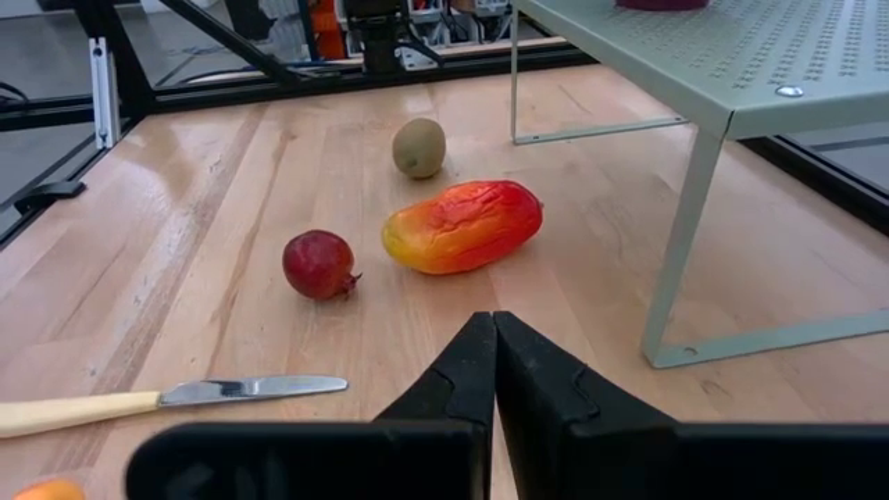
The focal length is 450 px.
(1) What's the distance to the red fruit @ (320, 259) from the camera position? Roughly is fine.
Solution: The depth is 30cm.
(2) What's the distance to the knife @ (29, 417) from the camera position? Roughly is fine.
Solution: The depth is 25cm.
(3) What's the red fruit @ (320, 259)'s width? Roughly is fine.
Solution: Just about 5cm.
